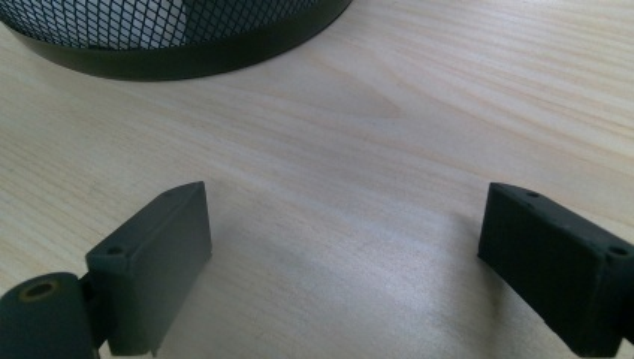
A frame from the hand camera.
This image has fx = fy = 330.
From the camera, how far is the spot at pixel (178, 17)? [millimeters] Roughly is fine.
128 mm

How far are the spot at pixel (178, 17) and the spot at pixel (81, 30) from each other? [millimeters] Roughly is fine.
42 mm

Could you estimate how far the spot at pixel (510, 177) is from the camera? [millimeters] Roughly is fine.
121 mm

